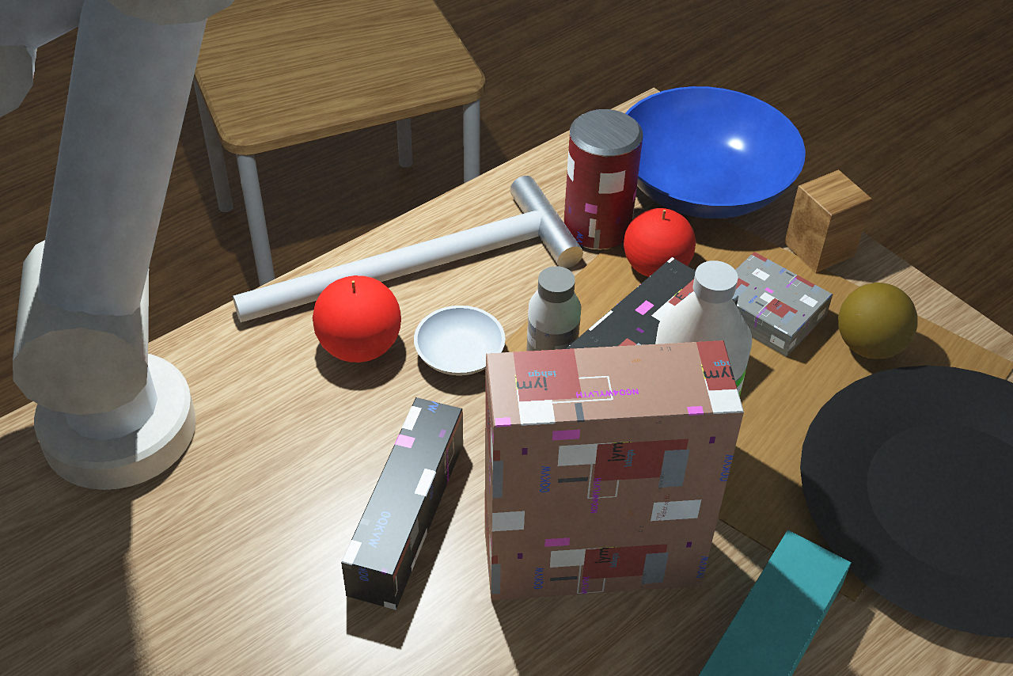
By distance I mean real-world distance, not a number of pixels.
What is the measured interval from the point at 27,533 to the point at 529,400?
0.439m

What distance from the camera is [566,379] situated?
0.813m

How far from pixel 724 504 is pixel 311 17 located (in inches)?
56.43

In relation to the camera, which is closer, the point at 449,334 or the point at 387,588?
the point at 387,588

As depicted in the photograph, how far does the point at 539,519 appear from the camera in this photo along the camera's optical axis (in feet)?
2.843

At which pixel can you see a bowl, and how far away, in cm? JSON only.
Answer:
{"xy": [715, 151], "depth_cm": 129.2}

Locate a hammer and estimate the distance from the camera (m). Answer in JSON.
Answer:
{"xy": [428, 254], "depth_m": 1.161}

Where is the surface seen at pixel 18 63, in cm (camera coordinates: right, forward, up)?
(-31.5, 81.0, 17.7)

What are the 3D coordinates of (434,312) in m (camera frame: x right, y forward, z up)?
(-0.064, 1.112, 0.023)

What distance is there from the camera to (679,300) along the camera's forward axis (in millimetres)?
1054

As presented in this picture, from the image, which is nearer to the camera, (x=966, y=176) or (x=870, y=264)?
(x=870, y=264)

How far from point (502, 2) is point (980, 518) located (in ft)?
7.469

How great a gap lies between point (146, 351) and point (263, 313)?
207 millimetres

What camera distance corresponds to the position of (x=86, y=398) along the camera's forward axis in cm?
93.2

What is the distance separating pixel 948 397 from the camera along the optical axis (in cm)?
106.6

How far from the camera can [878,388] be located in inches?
42.06

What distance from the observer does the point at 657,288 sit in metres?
1.064

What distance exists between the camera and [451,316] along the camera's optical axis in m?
1.118

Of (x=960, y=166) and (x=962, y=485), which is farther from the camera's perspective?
(x=960, y=166)
